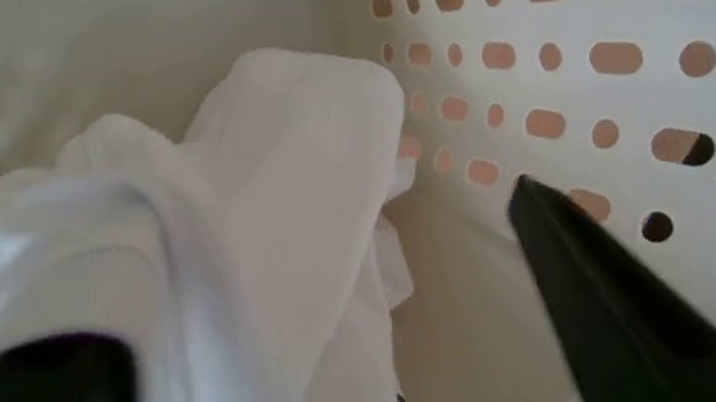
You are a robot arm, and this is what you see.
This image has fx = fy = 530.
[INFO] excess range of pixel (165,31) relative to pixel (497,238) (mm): 63
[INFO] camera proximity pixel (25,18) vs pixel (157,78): pixel (25,18)
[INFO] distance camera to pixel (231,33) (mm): 361
